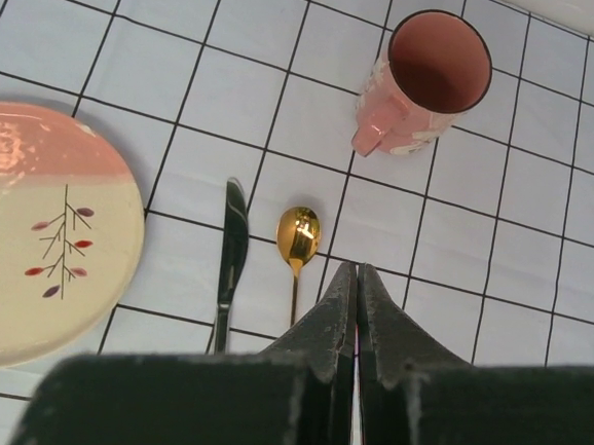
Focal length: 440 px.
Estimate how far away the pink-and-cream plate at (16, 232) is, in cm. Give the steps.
True size ~ 20.3 cm
Edges: (33, 105), (33, 358)
Size in the image = 358 - 105 = 253 px
Distance from the camera = focal length * true size / size in the image = 440 * 20.3 / 253 = 35.3 cm
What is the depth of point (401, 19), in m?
0.472
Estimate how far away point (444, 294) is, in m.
0.437
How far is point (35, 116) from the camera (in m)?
0.361
